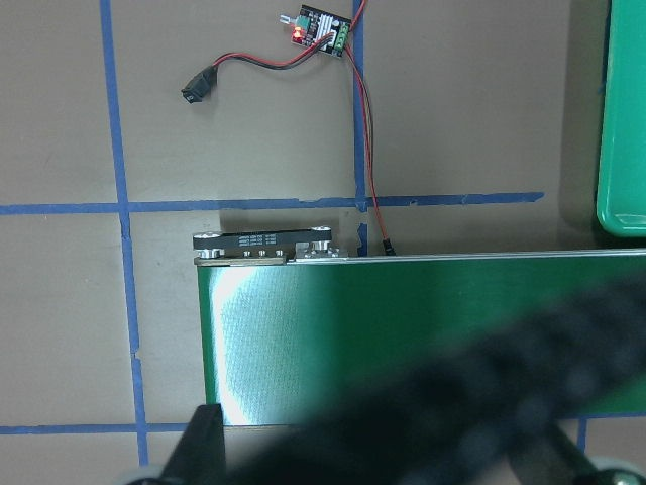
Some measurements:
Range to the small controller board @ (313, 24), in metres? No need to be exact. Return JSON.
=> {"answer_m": 0.44}
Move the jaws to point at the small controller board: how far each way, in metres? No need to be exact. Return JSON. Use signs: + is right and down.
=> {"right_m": -0.03, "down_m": -0.23}
